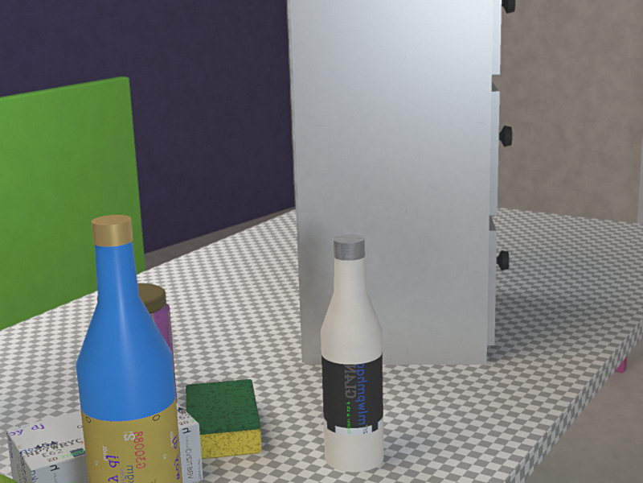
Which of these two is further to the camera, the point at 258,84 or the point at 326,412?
the point at 258,84

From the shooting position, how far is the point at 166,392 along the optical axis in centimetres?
77.8

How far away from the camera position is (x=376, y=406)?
962 millimetres

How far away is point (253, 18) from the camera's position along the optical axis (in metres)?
5.084

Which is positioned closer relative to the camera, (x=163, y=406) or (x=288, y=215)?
(x=163, y=406)

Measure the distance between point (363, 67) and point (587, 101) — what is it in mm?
3375

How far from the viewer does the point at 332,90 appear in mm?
1128

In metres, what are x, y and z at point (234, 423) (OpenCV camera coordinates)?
(-0.089, 0.186, 1.004)

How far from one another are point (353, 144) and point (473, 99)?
0.480ft

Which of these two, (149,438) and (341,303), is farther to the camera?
(341,303)

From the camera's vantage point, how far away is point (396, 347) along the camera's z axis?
1.212 metres

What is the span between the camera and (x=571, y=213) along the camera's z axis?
4457 mm

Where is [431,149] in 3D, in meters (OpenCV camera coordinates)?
(0.127, -0.107, 1.139)

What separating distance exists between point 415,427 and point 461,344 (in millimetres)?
179

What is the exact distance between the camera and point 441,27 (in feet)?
3.606

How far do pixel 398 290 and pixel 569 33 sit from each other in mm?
3361

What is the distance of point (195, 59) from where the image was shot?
482.6 centimetres
